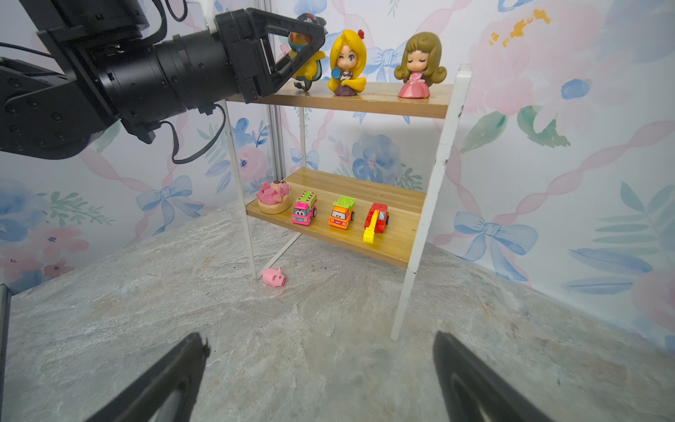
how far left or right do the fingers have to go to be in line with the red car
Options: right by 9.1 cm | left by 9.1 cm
right by 9.1 cm

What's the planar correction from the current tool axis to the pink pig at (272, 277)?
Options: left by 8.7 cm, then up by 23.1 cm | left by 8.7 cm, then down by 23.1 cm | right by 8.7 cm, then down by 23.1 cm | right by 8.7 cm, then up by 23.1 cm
left by 8.7 cm, then down by 23.1 cm

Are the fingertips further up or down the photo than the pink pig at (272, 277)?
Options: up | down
down

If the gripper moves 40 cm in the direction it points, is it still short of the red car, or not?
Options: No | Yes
No

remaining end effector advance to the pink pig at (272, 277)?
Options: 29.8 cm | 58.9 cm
29.8 cm

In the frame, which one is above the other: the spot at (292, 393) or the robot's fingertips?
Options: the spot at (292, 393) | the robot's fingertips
the robot's fingertips

